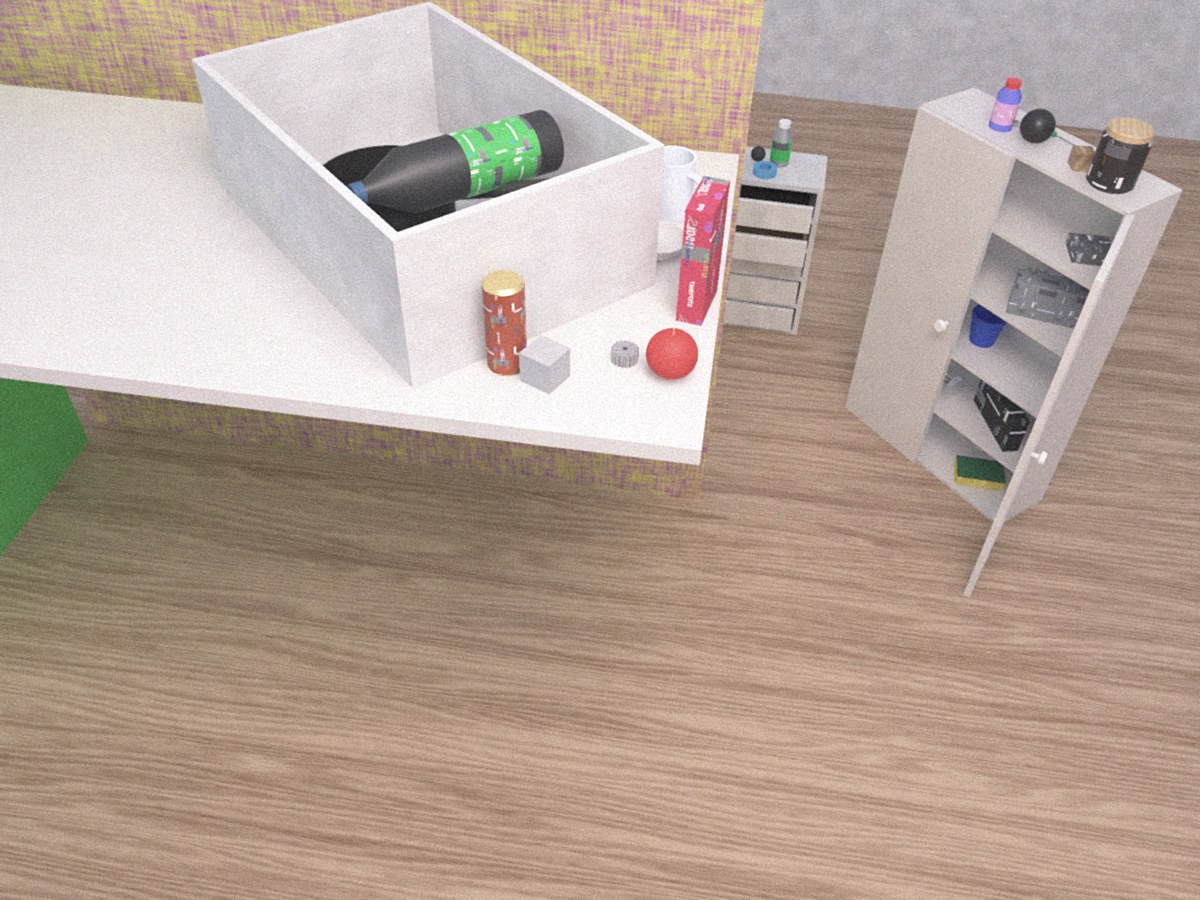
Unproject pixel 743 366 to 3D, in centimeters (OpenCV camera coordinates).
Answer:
(39.9, -23.2, 288.0)

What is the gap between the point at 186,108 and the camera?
187.8cm

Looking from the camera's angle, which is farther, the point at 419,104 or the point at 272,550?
the point at 272,550

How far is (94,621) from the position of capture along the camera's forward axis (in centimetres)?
220.7

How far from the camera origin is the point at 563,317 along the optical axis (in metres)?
1.422

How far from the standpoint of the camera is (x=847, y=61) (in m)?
3.996

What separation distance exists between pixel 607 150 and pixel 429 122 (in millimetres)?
506

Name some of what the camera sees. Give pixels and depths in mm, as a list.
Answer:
- bottle [464,163]: 1379 mm
- gear [624,354]: 1354 mm

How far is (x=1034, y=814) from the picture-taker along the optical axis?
6.341 feet

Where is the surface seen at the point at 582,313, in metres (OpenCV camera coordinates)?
(-0.024, -0.190, 1.441)

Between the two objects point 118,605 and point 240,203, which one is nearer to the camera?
point 240,203

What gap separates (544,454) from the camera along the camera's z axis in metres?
2.484

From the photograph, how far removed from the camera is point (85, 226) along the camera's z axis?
1.586m

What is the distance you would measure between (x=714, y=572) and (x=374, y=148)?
1.231 meters

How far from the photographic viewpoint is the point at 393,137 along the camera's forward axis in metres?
1.781

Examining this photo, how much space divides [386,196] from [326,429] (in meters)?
1.289

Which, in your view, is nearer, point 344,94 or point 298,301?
point 298,301

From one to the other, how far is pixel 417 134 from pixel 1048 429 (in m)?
1.480
